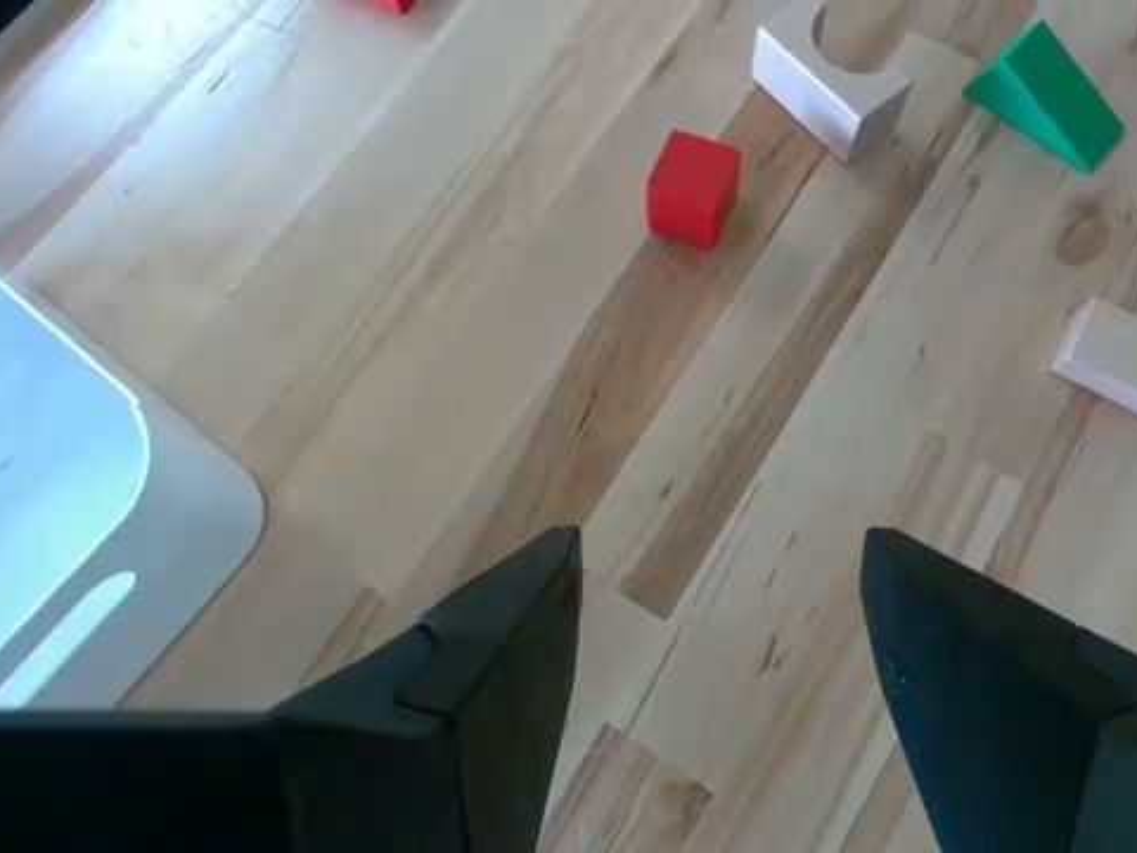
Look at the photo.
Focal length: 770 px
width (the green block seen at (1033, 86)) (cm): 3.3
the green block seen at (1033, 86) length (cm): 6.3
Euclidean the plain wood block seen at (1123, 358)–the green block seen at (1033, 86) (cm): 12.0
